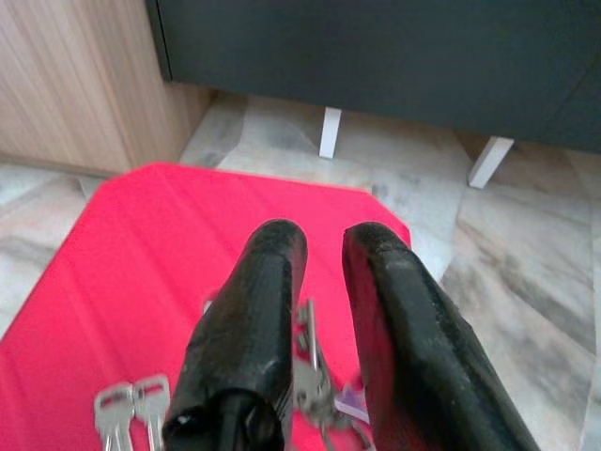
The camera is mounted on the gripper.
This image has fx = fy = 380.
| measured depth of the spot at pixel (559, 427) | 0.660 meters |
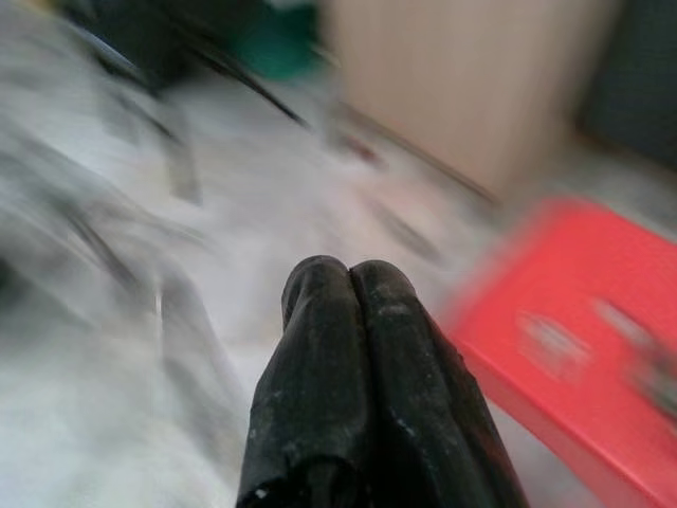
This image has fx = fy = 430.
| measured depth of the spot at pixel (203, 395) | 0.894 meters |
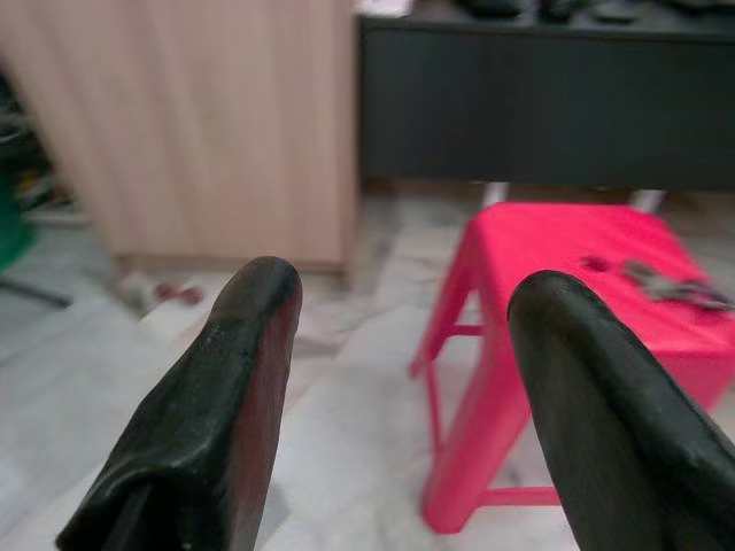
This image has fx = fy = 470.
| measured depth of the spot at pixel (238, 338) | 0.069 meters |
